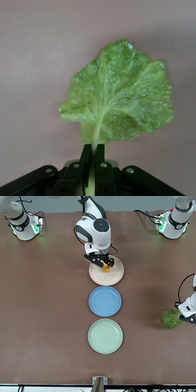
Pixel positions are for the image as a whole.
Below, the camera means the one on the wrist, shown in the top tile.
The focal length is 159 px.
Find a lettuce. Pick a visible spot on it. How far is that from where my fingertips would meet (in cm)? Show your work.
Where the fingertips would meet: pixel (93, 159), depth: about 16.4 cm
Lettuce: pixel (123, 98), depth: about 16.5 cm
Forward = object depth - fingertip depth = 16.5 - 16.4 = 0.1 cm
Right of the fingertips: about 3.0 cm
Down from the fingertips: about -6.4 cm
Distance = sqrt(forward^2 + right^2 + down^2) = sqrt(0.1^2 + 3.0^2 + (-6.4)^2) = 7.1 cm
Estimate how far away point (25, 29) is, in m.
0.185
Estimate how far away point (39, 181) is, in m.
0.100
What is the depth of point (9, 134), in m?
0.224
